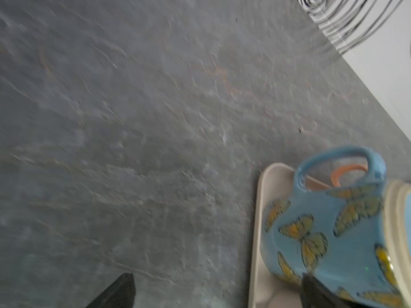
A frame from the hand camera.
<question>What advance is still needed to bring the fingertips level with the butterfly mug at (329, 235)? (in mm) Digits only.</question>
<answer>43</answer>
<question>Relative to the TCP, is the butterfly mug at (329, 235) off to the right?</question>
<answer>yes</answer>
